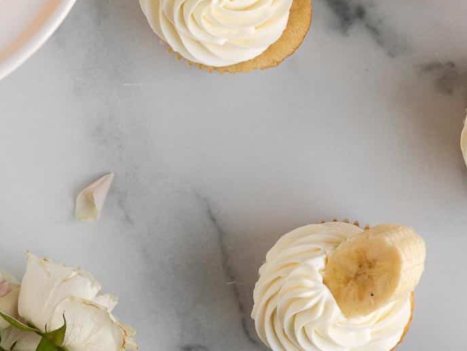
Estimate the camera's range to the white rose at column 70, row 308.
[a] 1091 millimetres [b] 655 millimetres
[b]

